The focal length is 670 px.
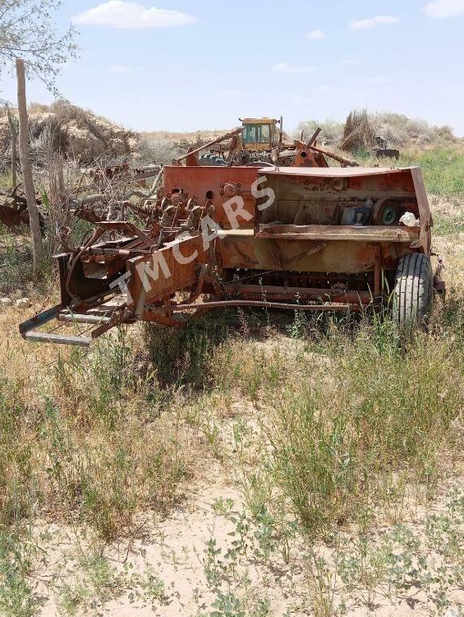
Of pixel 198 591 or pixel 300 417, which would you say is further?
pixel 300 417

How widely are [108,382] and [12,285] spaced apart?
4059 mm

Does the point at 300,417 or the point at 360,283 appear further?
the point at 360,283

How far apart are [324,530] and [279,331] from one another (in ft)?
10.4

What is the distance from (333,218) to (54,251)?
12.7 ft

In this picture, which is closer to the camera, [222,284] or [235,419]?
[235,419]

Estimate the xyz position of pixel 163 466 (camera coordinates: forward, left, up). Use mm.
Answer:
(4023, 417, -949)

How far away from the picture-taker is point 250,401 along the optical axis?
513 centimetres

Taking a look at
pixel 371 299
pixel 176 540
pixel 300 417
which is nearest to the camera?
pixel 176 540

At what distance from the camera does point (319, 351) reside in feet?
18.6

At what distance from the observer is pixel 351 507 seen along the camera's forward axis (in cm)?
362

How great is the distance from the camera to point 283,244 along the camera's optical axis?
6.52 meters

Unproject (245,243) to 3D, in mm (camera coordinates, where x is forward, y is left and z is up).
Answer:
(6498, -135, 630)

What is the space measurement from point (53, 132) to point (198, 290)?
15.5 metres

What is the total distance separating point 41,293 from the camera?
8.05 metres

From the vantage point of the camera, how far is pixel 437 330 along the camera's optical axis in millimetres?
5804

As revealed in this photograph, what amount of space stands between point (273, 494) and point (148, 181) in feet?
42.6

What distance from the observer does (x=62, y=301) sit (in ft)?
17.5

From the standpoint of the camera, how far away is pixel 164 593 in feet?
10.2

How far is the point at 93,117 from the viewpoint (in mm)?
23048

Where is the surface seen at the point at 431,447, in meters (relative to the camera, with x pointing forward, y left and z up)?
(4.04, -1.19, -0.83)

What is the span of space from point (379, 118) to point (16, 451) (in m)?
46.3

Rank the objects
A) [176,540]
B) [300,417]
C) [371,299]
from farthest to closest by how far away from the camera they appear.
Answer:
[371,299], [300,417], [176,540]
